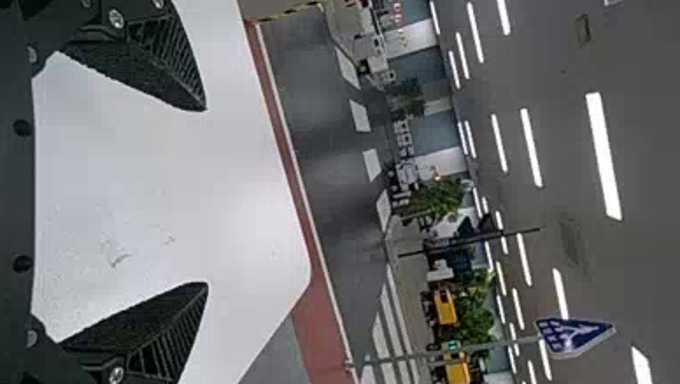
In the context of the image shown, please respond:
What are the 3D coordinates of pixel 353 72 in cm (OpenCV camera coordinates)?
(28.8, -254.7, 813.6)

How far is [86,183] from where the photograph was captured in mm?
238

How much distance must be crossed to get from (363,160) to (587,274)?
3767mm

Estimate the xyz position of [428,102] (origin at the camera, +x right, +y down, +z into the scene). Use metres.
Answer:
(2.953, -2.975, 12.577)

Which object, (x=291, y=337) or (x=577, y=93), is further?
(x=577, y=93)

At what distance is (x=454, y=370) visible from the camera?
273.66 inches

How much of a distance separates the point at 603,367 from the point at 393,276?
324.8 centimetres

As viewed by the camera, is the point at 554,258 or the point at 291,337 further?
the point at 554,258

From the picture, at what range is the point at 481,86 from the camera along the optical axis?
29.499ft

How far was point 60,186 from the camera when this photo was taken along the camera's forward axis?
0.221 m

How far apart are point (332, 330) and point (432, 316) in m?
7.209

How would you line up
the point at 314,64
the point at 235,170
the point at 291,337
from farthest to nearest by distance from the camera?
1. the point at 314,64
2. the point at 291,337
3. the point at 235,170

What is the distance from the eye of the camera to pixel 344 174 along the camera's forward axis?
4.896m

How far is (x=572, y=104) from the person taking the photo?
4115mm

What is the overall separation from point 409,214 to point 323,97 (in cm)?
472.4

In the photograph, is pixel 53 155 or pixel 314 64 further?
pixel 314 64

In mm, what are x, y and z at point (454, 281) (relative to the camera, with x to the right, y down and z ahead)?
(4055, 3151, 13242)

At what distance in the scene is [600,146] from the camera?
359.1cm

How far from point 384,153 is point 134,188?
9934mm

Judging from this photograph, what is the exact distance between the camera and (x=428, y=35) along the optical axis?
40.055 ft

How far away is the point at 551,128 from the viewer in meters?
4.973

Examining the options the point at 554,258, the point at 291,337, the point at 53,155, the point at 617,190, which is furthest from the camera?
the point at 554,258

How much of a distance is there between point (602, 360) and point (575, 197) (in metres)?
2.373
